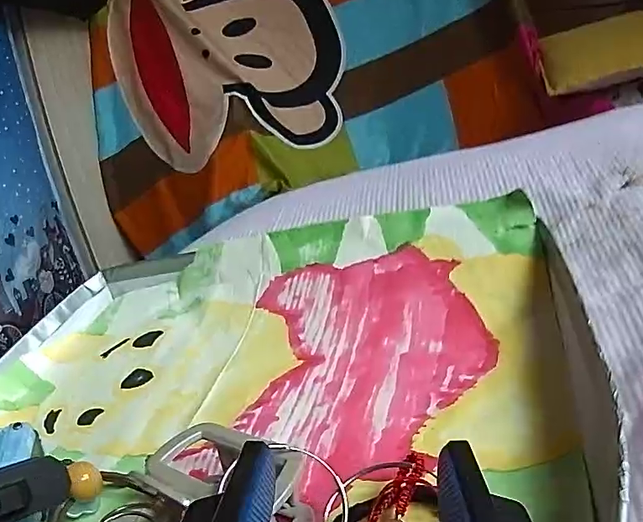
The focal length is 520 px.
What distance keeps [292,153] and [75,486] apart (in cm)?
120.1

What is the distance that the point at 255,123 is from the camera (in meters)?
1.32

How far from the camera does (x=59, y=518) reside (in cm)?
18.3

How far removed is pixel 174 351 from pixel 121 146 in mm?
1231

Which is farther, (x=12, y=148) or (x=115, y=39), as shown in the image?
(x=115, y=39)

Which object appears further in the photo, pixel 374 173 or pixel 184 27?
pixel 184 27

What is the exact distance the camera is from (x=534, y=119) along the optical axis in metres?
1.14

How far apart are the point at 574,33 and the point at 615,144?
3.093ft

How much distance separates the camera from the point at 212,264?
376mm

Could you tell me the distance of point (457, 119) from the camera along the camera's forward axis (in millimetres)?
1295

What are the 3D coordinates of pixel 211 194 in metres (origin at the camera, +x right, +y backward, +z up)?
(-0.279, -1.296, 0.173)

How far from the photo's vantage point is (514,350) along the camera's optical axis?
0.23 m

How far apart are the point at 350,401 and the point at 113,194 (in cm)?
135.7

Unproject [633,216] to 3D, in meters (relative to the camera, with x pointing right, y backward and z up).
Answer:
(0.197, -0.286, 0.034)

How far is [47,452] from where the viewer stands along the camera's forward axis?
0.818 feet

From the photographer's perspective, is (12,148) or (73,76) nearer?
(12,148)

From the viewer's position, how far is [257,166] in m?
1.30

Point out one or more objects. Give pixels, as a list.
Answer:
- red cord bracelet (388, 500)
